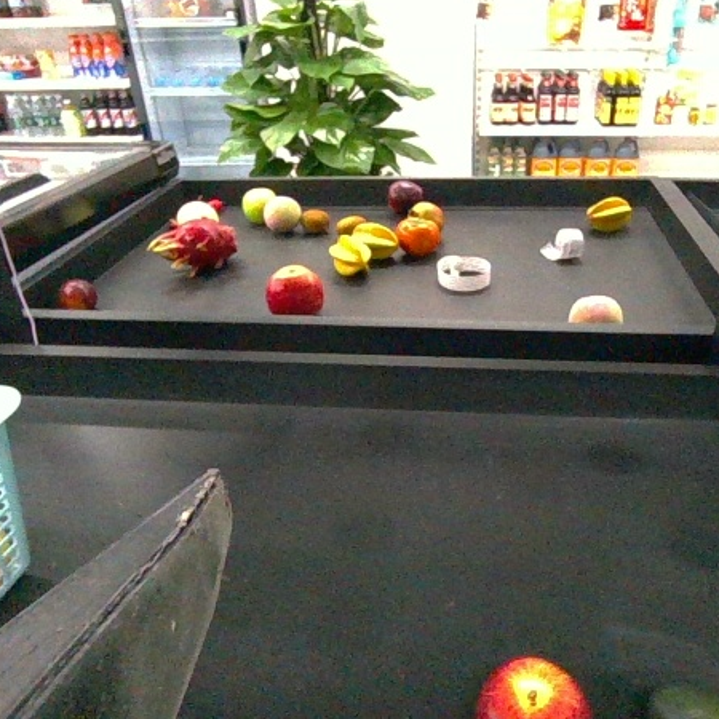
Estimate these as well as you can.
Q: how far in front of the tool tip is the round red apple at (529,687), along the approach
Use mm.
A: 185mm
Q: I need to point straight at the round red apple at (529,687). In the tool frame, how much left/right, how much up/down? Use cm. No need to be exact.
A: 6cm to the right; 36cm down
